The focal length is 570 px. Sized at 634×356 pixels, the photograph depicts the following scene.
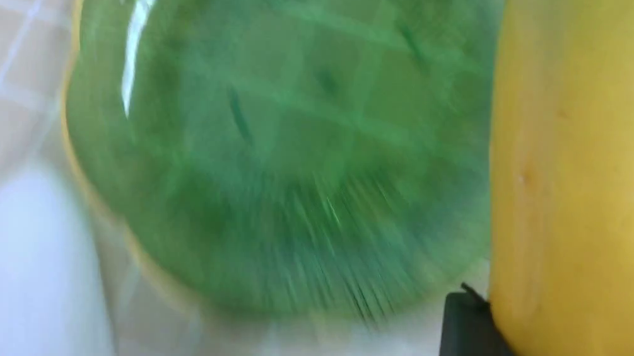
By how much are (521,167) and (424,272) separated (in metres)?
0.192

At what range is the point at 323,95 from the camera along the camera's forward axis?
30.3 cm

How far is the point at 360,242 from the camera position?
27.5cm

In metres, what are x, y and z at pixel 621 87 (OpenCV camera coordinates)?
(0.037, -0.011, 0.069)

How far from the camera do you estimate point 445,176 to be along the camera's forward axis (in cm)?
27.6

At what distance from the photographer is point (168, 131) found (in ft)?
0.994

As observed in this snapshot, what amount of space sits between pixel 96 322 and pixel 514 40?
0.259 metres

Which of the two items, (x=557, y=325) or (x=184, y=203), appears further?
(x=184, y=203)

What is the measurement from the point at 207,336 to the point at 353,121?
13.0cm

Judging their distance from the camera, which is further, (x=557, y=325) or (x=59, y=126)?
(x=59, y=126)

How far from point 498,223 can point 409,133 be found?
204 millimetres

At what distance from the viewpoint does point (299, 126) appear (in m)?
0.300

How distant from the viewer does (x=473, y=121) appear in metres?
0.279

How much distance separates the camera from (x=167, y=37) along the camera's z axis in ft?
1.024

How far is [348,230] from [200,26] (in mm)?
140

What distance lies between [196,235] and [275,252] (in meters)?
0.040

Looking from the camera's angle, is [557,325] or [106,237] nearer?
[557,325]

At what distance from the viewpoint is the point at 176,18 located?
1.030ft

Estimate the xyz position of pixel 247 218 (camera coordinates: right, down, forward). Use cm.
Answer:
(-3.5, 2.0, 28.6)

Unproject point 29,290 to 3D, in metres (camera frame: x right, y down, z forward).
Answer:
(-0.136, 0.054, 0.275)

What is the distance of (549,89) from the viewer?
7.5cm
